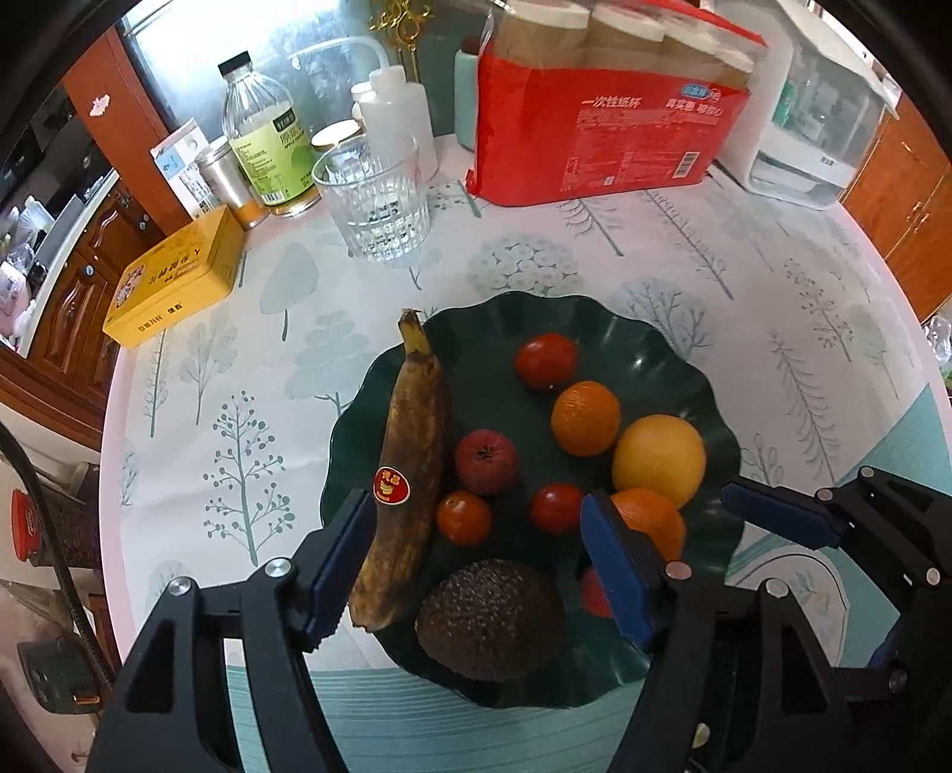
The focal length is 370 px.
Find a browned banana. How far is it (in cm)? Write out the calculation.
Location: (411, 470)
Edges: (379, 468), (442, 479)
Size in the image = sqrt((442 - 379)^2 + (479 - 468)^2) = 64 px
Real size ≈ 3.3 cm
Depth = focal length * real size / size in the image = 370 * 3.3 / 64 = 19.1 cm
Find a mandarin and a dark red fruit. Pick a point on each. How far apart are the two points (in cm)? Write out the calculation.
Mandarin: at (586, 418), depth ≈ 17.6 cm
Dark red fruit: at (485, 461), depth ≈ 17.9 cm
Gap across the image ≈ 5.5 cm
Depth gap = 17.9 - 17.6 = 0.3 cm
Total distance = sqrt(gap across the image^2 + depth gap^2) = sqrt(5.5^2 + 0.3^2) = 5.5 cm
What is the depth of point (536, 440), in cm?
20.8
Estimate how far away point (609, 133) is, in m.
0.217
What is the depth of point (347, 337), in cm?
25.2
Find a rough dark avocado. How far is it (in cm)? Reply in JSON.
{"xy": [491, 619], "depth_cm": 12.7}
